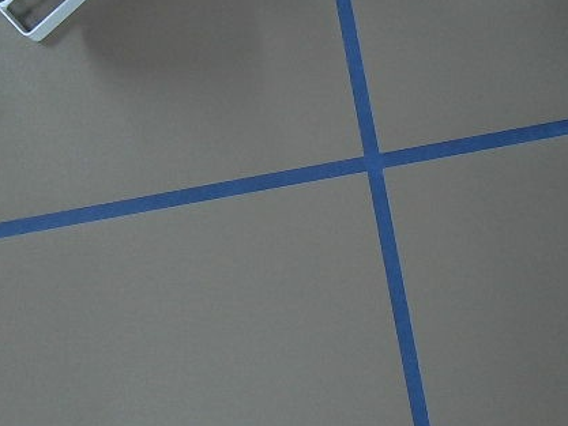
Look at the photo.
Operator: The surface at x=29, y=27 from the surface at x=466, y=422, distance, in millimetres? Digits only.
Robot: 380
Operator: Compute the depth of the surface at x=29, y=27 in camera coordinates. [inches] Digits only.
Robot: 16.8
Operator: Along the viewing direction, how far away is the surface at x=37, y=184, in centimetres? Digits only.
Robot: 42.9
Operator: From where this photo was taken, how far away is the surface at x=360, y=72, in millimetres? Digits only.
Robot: 404
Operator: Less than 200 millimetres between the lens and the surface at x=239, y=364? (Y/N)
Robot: N
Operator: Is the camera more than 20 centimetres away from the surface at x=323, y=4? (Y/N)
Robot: Y
